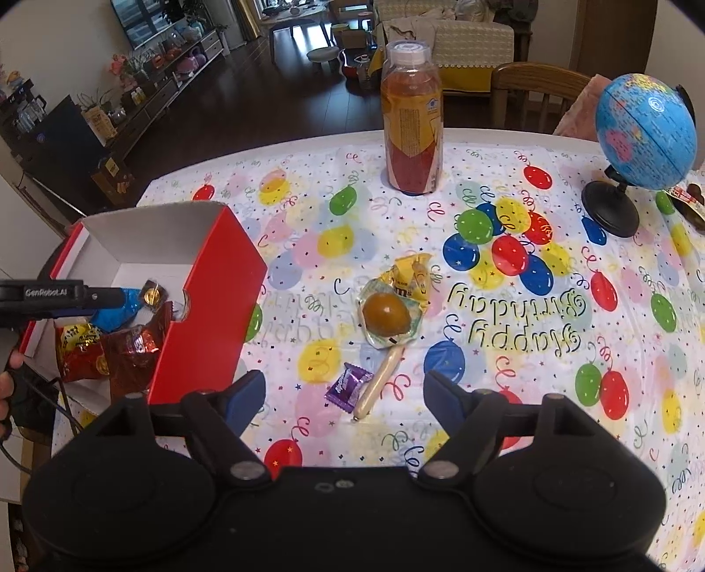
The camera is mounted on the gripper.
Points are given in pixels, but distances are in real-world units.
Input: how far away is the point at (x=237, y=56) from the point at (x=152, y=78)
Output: 1.398 metres
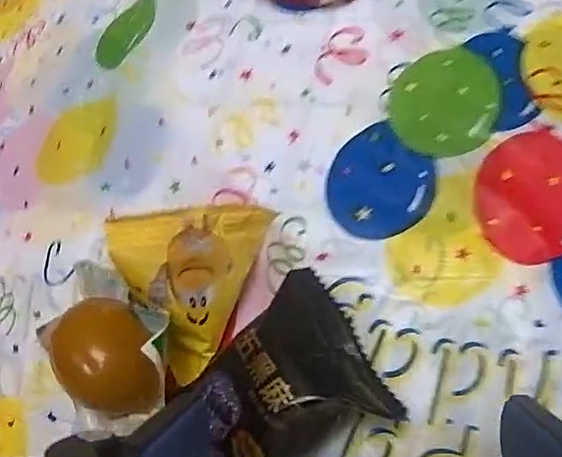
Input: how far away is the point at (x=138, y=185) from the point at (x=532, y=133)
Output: 0.158 metres
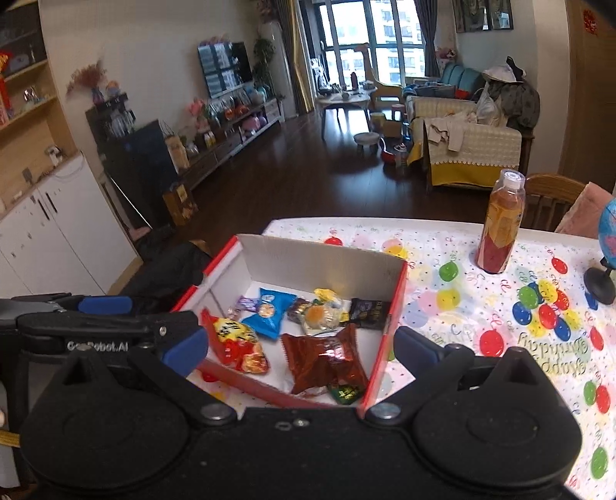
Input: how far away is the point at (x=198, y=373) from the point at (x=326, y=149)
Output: 3.013 metres
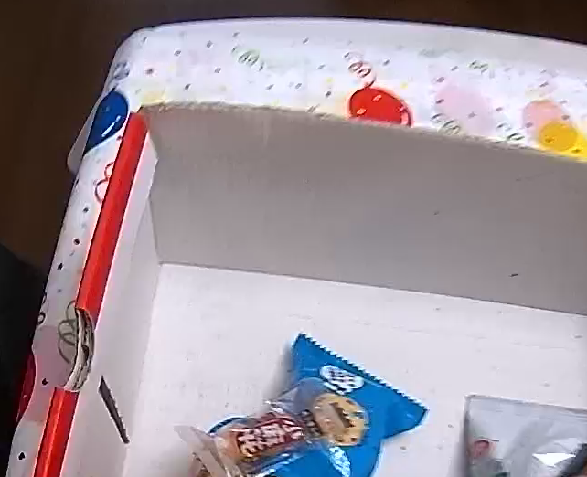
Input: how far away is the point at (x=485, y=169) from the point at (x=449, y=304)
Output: 0.094 metres
